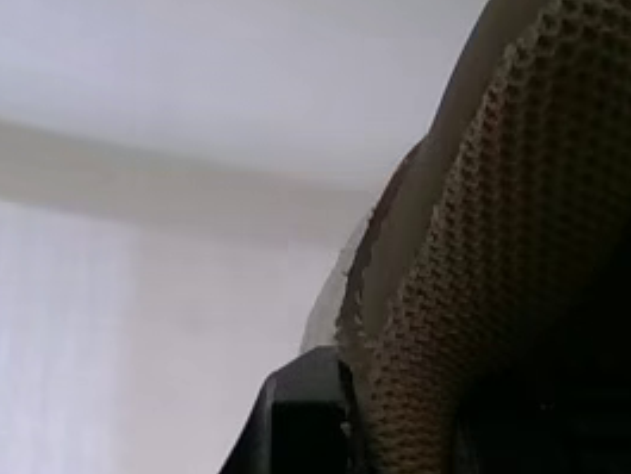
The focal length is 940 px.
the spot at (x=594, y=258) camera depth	0.072 meters
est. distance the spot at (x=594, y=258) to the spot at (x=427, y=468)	0.020 meters
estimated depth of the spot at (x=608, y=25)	0.066 meters
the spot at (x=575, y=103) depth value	0.067 meters
